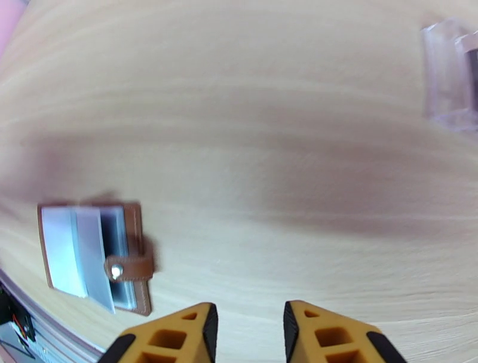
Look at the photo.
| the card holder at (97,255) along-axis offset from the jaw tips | 79 millimetres |
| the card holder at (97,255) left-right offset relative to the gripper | left: 135 millimetres |
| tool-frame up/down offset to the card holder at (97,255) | down: 52 millimetres |
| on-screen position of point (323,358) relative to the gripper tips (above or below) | below |
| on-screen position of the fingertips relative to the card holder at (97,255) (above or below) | below |
